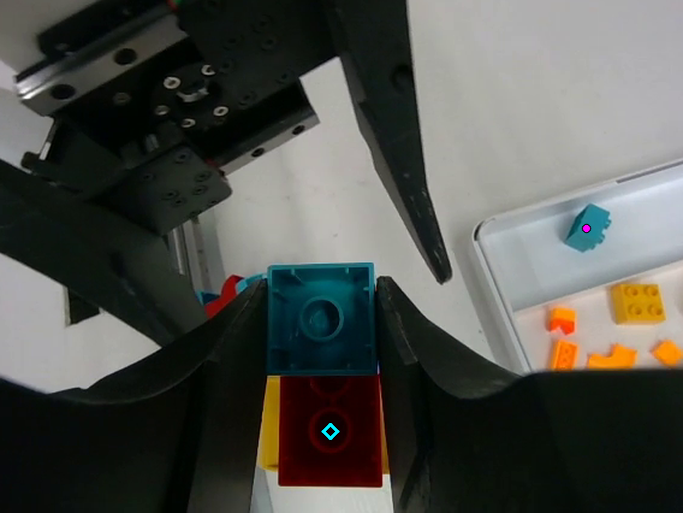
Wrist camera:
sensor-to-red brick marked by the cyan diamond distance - 15 centimetres
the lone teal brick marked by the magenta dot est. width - 3 centimetres
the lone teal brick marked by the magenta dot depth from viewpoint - 41 centimetres
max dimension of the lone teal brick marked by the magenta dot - 4 centimetres
